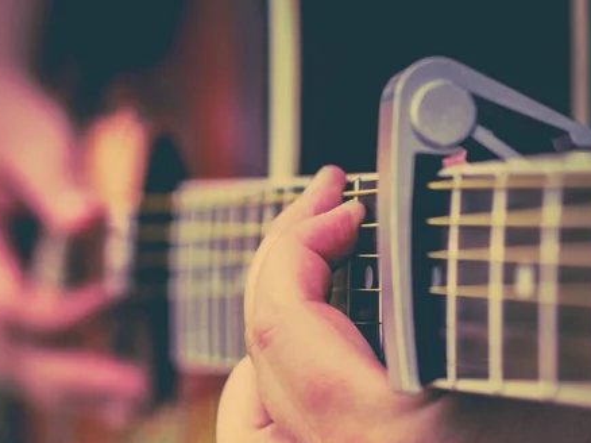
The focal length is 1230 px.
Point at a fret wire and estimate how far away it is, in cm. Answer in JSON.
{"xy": [549, 285], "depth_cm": 25.6}
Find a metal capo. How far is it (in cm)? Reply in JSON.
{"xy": [443, 130], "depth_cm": 26.6}
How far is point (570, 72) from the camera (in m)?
0.32
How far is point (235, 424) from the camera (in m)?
0.33
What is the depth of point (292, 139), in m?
0.37
